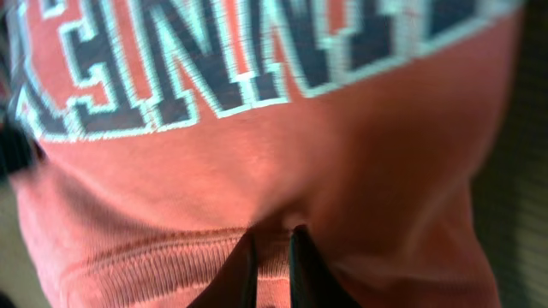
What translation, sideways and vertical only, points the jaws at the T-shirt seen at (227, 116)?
1.5 centimetres to the left / 4.2 centimetres up
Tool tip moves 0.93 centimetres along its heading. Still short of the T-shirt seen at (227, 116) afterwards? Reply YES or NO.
YES
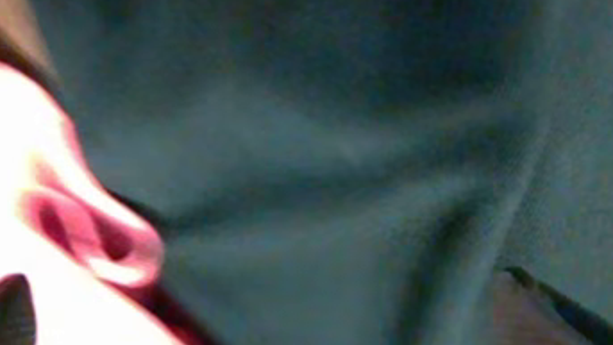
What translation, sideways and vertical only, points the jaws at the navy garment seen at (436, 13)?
3.6 centimetres to the right / 3.9 centimetres up
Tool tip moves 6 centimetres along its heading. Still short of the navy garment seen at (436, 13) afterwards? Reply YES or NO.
NO
